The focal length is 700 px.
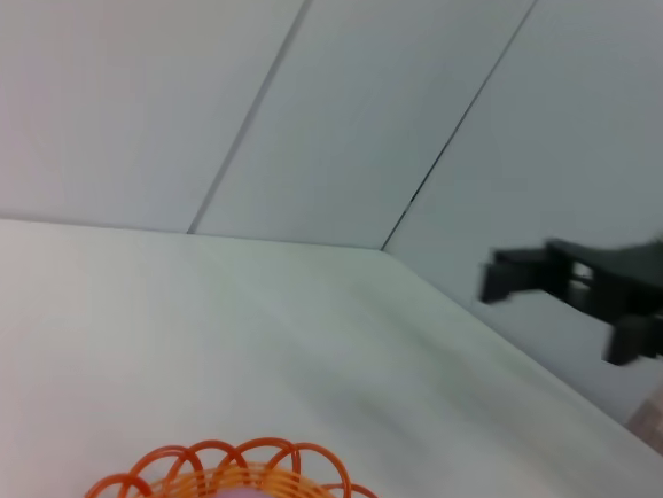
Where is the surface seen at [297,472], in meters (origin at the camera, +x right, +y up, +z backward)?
(-0.017, -0.111, -0.347)

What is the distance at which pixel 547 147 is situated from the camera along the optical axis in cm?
88.8

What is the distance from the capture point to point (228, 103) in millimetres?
592

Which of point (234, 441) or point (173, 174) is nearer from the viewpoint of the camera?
point (234, 441)

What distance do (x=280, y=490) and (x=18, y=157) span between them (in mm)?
295

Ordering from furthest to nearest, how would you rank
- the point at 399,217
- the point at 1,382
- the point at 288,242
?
the point at 399,217
the point at 288,242
the point at 1,382

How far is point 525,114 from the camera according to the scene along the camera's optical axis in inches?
35.46

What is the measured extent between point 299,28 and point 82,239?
25.3 centimetres

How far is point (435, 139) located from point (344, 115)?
0.22 metres

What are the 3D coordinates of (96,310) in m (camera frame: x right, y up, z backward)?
(-0.151, -0.040, -0.452)

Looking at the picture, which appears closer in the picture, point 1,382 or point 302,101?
point 1,382

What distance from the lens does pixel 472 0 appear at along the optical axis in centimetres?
78.0

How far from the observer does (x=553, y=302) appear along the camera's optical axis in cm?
88.7

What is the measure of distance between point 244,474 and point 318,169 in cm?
47.0

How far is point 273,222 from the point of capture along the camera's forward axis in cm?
74.7

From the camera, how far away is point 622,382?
0.85 m

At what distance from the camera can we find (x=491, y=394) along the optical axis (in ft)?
2.28

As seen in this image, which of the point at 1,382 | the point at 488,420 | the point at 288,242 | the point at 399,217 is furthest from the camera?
the point at 399,217

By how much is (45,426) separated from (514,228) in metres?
0.69

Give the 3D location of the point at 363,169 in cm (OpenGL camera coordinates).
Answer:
(3.7, 9.4, -82.1)

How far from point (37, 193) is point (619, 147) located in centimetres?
65.5

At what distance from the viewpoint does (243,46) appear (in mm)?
567

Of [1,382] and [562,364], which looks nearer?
[1,382]
